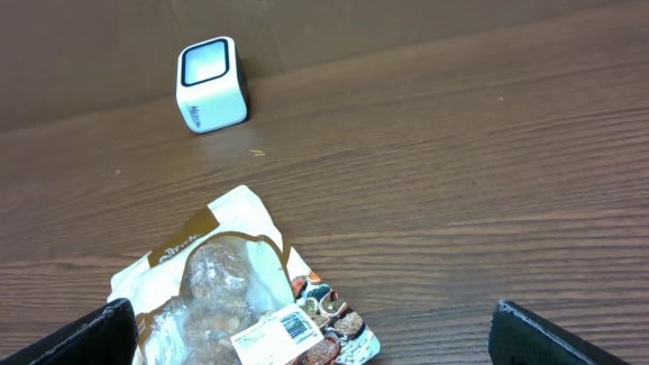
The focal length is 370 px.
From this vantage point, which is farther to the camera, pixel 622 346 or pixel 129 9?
pixel 129 9

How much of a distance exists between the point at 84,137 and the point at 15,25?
237mm

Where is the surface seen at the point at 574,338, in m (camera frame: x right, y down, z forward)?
(0.049, 0.031, 0.072)

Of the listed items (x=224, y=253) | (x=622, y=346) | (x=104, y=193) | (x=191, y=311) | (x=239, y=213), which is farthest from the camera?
(x=104, y=193)

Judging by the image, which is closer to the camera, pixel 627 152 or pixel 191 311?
pixel 191 311

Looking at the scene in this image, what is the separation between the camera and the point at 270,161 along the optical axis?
1.394 feet

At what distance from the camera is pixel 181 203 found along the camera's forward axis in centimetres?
40.4

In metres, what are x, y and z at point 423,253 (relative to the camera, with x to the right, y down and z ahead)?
(0.076, 0.054, 0.282)

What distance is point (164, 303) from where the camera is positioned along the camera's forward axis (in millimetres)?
267

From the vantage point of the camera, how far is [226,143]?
480 mm

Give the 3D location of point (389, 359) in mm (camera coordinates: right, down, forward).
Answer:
(40, 112, 229)

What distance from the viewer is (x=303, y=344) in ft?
0.70

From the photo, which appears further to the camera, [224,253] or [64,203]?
[64,203]

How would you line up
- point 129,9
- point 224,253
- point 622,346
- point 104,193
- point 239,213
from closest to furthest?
point 622,346 → point 224,253 → point 239,213 → point 104,193 → point 129,9

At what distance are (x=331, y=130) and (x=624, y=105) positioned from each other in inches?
11.34

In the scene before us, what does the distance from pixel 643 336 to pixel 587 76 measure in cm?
29.1

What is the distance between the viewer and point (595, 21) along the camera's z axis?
47.8cm

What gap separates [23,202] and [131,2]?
34.8 centimetres

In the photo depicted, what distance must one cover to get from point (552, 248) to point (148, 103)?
66.2 cm

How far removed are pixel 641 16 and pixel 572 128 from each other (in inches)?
9.79

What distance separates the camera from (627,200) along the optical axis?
275 millimetres

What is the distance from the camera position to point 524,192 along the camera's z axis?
0.30 m

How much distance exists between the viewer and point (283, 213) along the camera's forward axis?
0.35 m
